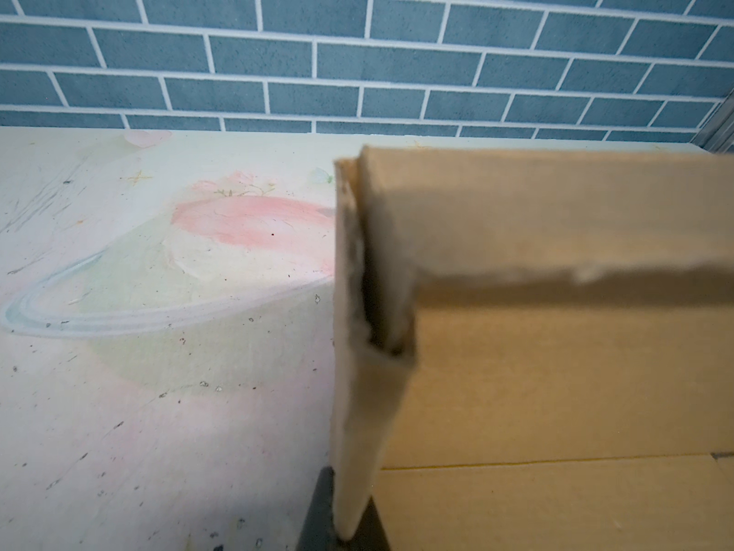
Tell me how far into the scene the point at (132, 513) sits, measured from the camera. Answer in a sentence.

The camera is 4.7 inches from the point at (132, 513).

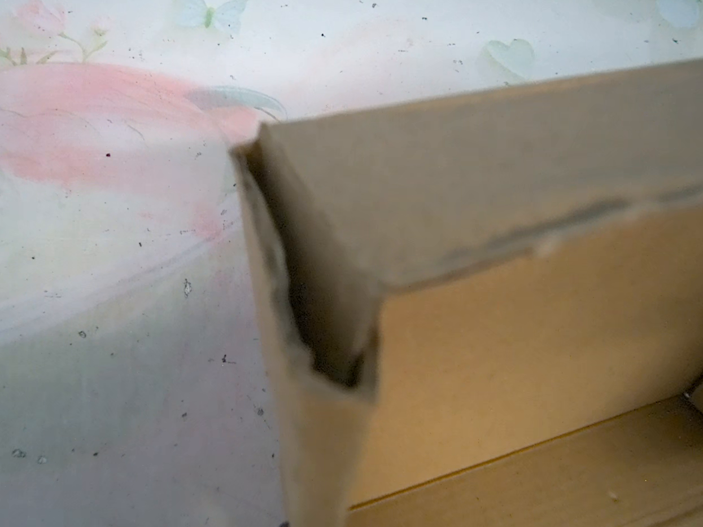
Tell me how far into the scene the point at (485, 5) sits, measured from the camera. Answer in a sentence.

The camera is 12.1 inches from the point at (485, 5).

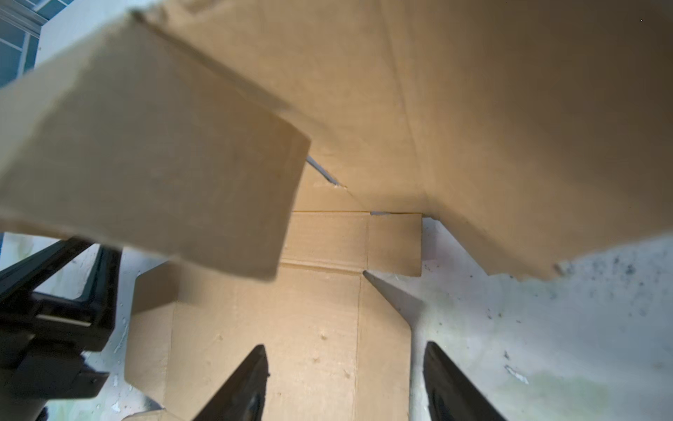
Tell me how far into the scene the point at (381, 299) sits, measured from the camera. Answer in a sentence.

The camera is 6.3 inches from the point at (381, 299).

